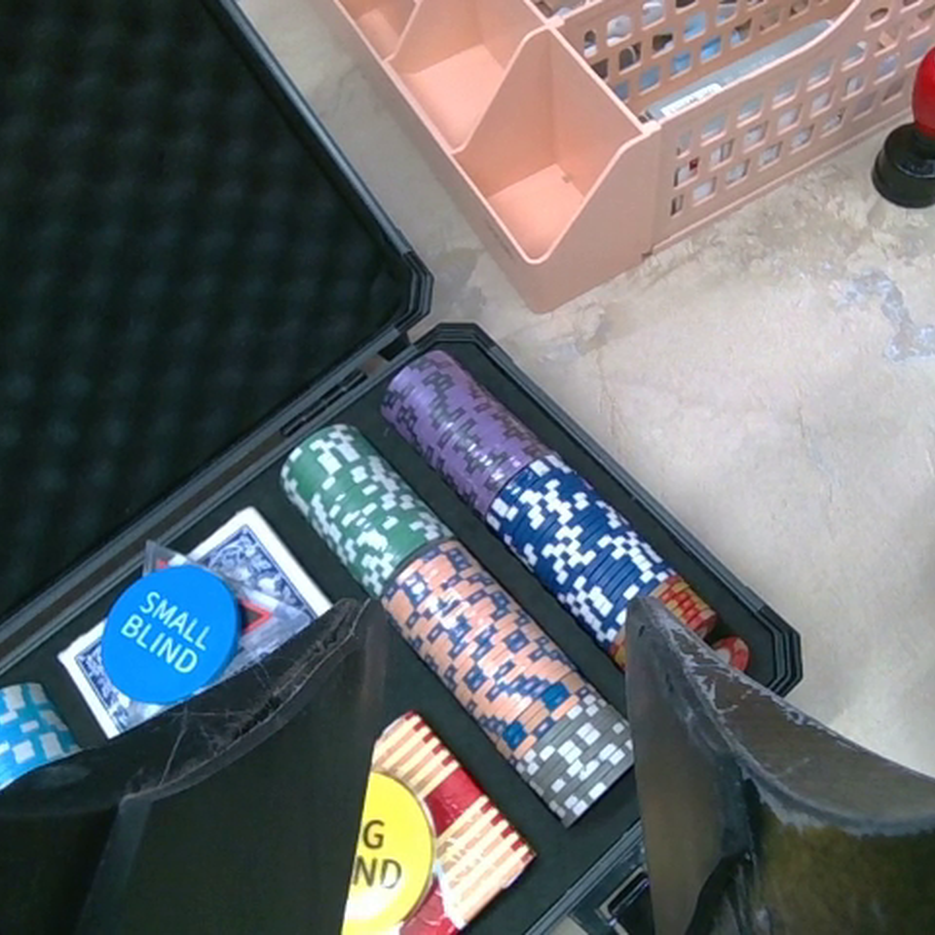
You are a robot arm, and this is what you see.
The yellow round button located at column 398, row 842: nearer than 7.1 cm to the end effector's fingertips?
=> No.
The blue round button located at column 170, row 632: nearer than 9 cm to the end effector's fingertips?
=> No.
